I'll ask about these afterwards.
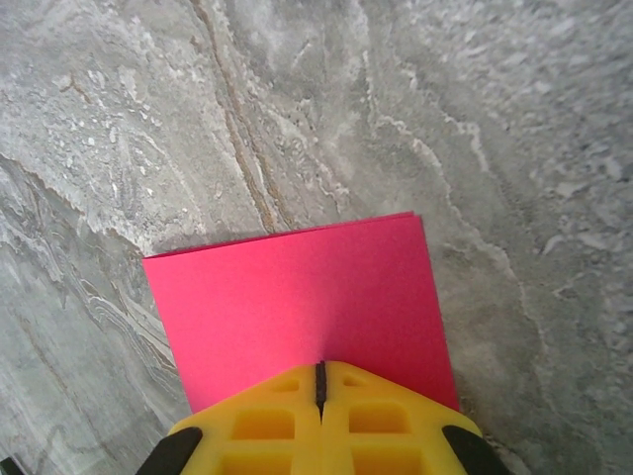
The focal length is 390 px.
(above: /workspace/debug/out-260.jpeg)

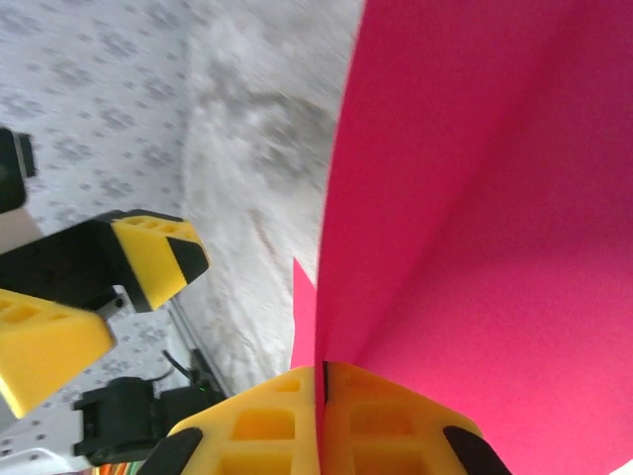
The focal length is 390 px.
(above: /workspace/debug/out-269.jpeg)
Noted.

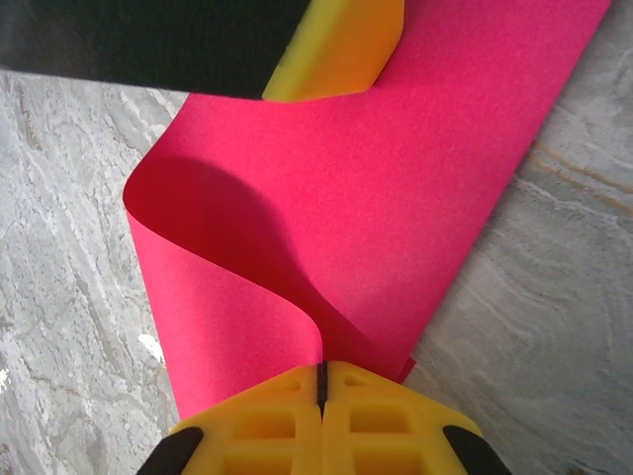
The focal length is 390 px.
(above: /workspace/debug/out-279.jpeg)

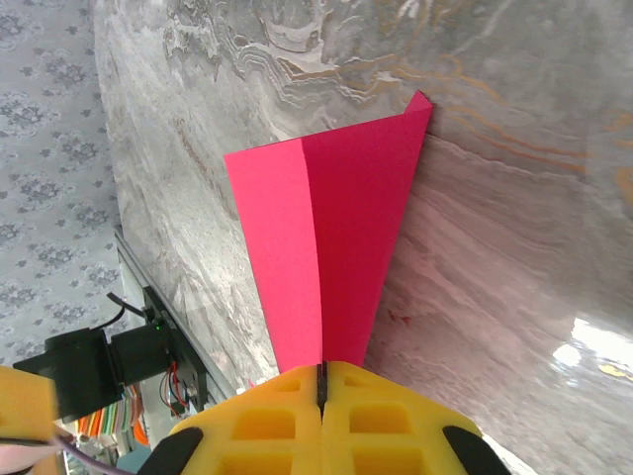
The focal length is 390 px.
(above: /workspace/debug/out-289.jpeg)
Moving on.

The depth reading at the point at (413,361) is 153 millimetres.
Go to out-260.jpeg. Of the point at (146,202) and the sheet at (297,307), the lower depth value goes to the sheet at (297,307).
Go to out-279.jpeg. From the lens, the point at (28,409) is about 177 millimetres away.
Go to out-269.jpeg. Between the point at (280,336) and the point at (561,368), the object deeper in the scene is the point at (280,336).
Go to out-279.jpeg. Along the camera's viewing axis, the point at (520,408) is 79 millimetres out.
